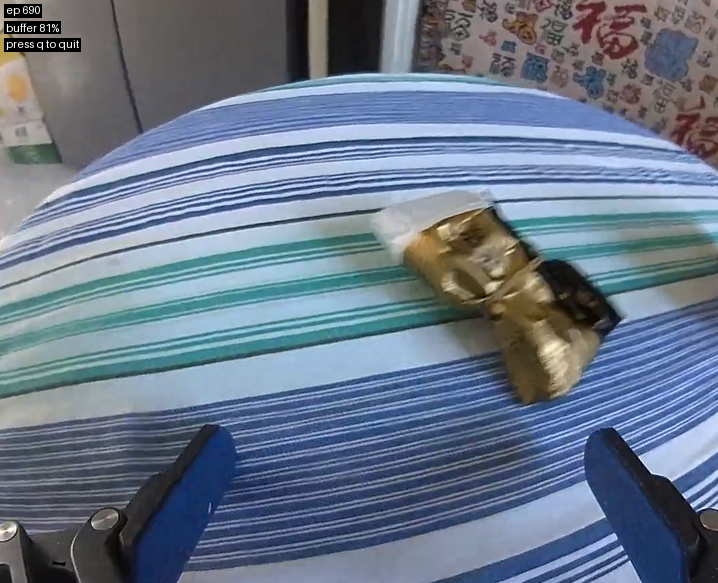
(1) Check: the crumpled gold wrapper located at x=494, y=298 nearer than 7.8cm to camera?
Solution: no
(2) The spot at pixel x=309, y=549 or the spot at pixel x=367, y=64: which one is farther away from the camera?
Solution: the spot at pixel x=367, y=64
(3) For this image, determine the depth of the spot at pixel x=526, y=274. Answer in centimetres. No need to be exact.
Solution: 15cm
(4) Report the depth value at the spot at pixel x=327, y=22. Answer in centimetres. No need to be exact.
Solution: 64cm
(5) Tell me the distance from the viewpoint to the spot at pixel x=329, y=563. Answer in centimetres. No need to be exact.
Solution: 11cm
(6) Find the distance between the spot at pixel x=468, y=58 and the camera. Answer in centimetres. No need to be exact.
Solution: 64cm
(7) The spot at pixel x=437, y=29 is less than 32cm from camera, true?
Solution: no
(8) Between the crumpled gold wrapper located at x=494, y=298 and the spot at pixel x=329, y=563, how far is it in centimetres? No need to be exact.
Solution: 11cm
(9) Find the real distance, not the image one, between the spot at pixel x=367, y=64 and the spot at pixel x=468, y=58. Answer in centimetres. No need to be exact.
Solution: 18cm
